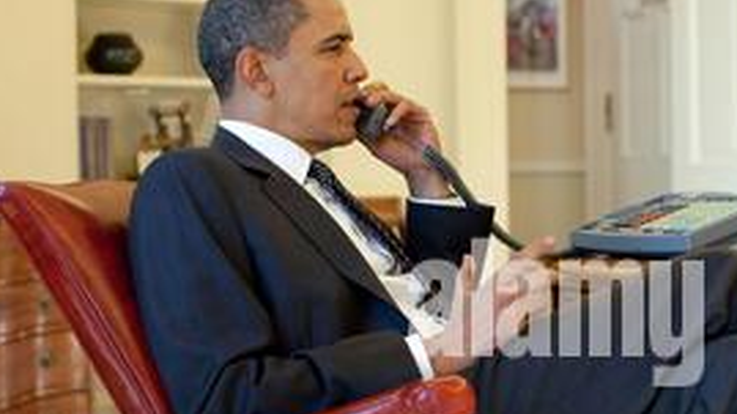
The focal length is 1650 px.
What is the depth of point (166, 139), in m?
5.750
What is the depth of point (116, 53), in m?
5.535
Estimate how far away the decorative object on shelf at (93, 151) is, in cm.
548.0
